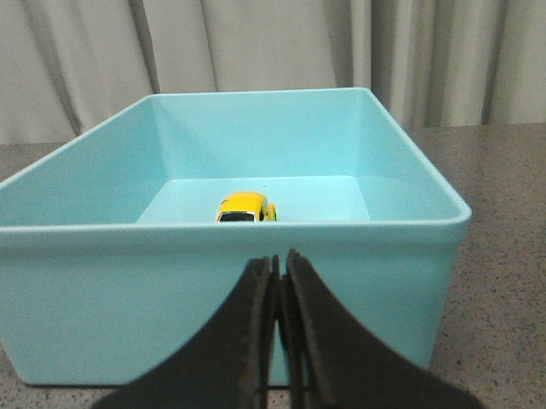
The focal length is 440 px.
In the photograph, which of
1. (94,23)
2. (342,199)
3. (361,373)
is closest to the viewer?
(361,373)

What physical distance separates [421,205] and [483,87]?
0.516m

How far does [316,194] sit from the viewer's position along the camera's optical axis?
46.3 cm

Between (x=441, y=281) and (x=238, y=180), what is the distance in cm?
33.6

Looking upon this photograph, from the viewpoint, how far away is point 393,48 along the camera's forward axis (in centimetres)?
64.8

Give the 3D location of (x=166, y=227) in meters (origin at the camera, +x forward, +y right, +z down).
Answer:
(0.189, -0.045, 0.010)

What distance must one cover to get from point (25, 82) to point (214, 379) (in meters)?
0.726

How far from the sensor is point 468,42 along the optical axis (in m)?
0.630

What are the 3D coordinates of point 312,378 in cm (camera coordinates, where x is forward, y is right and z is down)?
(7.1, 0.6, 2.8)

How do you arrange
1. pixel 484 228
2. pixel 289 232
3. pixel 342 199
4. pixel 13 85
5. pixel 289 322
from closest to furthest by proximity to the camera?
1. pixel 289 322
2. pixel 289 232
3. pixel 484 228
4. pixel 342 199
5. pixel 13 85

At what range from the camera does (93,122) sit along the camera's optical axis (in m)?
0.694

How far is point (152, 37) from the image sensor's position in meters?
0.614

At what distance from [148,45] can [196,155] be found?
0.242 m

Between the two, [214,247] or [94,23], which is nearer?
[214,247]

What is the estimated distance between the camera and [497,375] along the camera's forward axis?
9.37 inches

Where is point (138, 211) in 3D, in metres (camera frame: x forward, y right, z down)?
(0.427, -0.130, 0.006)

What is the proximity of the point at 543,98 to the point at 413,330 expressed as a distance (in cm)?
60.7

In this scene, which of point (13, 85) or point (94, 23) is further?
point (13, 85)

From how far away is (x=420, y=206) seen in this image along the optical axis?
0.249 metres

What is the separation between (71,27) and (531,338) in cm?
66.3

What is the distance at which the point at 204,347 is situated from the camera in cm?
7.5

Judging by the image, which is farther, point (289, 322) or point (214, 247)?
point (214, 247)

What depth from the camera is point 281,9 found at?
1.993ft
